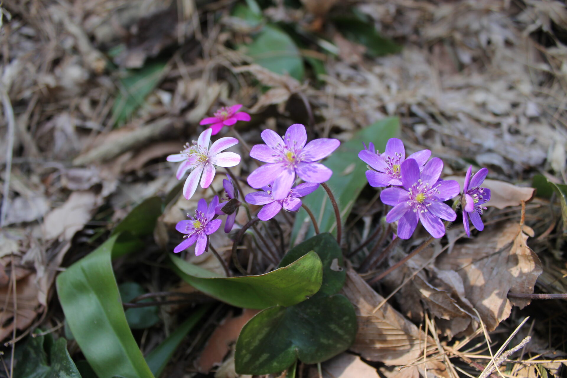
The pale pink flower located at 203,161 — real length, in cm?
Approx. 2.0 cm.
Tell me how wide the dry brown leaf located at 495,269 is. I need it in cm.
Approx. 3.2 cm.
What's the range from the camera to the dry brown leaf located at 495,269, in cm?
Approx. 12.7 cm.
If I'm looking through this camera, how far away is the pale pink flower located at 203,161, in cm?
Approx. 11.3 cm.
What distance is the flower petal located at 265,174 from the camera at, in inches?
Approx. 3.9 in.
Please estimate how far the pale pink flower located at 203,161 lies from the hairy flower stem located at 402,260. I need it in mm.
Approx. 65 mm.
